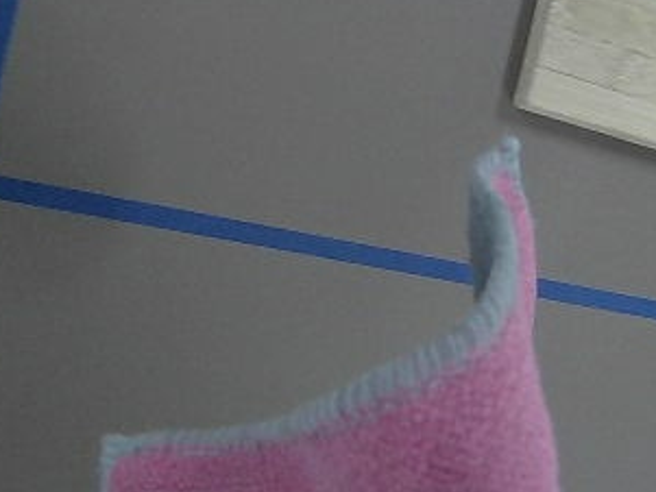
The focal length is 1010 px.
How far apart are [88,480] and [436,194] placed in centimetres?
20.7

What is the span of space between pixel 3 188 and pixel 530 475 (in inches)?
13.67

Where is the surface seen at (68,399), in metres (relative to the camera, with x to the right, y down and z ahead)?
(-0.112, 0.067, 0.464)

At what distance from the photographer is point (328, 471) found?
0.523 ft

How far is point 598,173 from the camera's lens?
520mm

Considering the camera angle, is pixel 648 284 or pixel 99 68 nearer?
pixel 99 68

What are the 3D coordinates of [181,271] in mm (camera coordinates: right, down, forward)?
(-65, 11, 472)

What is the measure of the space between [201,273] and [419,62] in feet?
0.476

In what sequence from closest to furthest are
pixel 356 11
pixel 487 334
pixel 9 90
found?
pixel 487 334 < pixel 9 90 < pixel 356 11

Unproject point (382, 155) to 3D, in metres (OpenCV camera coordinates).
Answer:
(0.026, -0.044, 0.491)

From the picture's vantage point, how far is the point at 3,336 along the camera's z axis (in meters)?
0.456

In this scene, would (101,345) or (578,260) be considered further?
(578,260)

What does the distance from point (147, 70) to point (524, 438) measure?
13.62 inches

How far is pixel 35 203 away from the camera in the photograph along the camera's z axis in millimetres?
455

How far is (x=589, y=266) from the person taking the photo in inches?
20.57

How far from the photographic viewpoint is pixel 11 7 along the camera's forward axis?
0.447 meters

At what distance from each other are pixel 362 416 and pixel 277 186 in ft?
1.092

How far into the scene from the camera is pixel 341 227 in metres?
0.488

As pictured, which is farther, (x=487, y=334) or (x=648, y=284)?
(x=648, y=284)

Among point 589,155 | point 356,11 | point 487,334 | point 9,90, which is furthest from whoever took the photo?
point 589,155

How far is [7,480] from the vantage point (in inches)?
18.14

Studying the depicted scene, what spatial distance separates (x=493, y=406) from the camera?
0.488 feet
